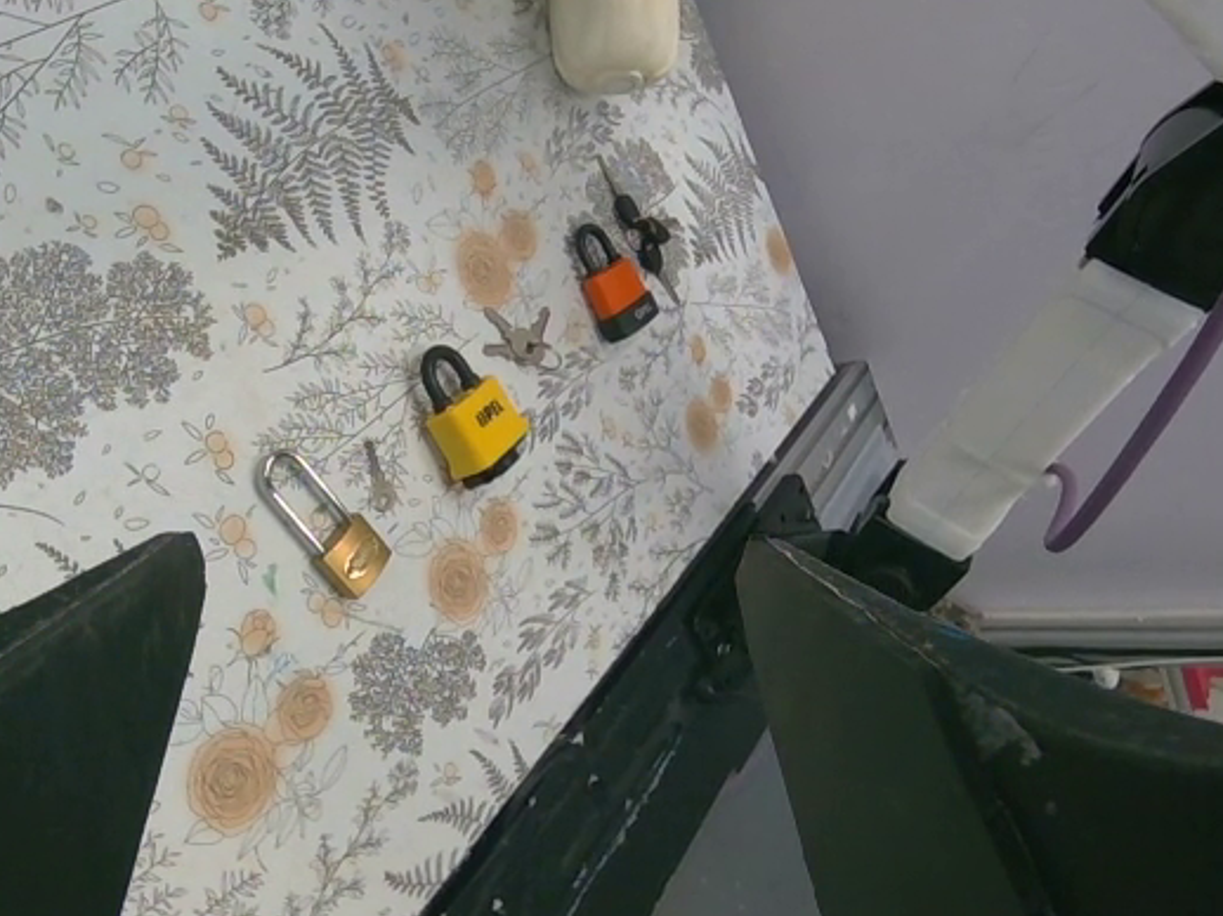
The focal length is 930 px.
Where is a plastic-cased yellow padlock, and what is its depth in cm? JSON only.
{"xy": [480, 430], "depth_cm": 45.3}
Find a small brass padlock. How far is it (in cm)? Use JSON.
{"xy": [352, 555], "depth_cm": 40.9}
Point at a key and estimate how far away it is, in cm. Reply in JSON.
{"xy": [386, 496], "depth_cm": 44.1}
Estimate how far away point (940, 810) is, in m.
0.087
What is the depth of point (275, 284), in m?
0.415
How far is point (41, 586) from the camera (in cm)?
32.6
